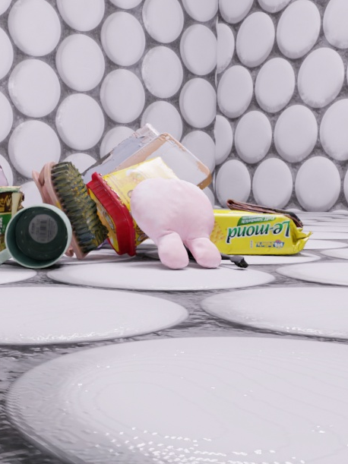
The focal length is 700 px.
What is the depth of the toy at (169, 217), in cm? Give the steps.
Edge pixels: (131, 215), (214, 215)
Actual span across the view ≈ 11.3 cm
Apparent span = 214 − 131 = 83 px
Distance from the camera = focal length × actual span ÷ apparent span = 700 × 11.3 ÷ 83 = 95.3 cm
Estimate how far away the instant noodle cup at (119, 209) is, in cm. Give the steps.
Edge pixels: (97, 172), (131, 255)
Actual span across the view ≈ 13.7 cm
Apparent span = √((131 − 97)² + (255 − 172)²) = 90 px
Distance from the camera = focal length × actual span ÷ apparent span = 700 × 13.7 ÷ 90 = 106.6 cm
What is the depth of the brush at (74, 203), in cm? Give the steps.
Edge pixels: (51, 163), (91, 251)
Actual span across the view ≈ 14.2 cm
Apparent span = √((91 − 51)² + (251 − 163)²) = 97 px
Distance from the camera = focal length × actual span ÷ apparent span = 700 × 14.2 ÷ 97 = 102.5 cm
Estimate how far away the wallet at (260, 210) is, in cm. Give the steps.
Edge pixels: (226, 201), (302, 221)
Actual span across the view ≈ 14.4 cm
Apparent span = √((302 − 226)² + (221 − 201)²) = 79 px
Distance from the camera = focal length × actual span ÷ apparent span = 700 × 14.4 ÷ 79 = 127.6 cm
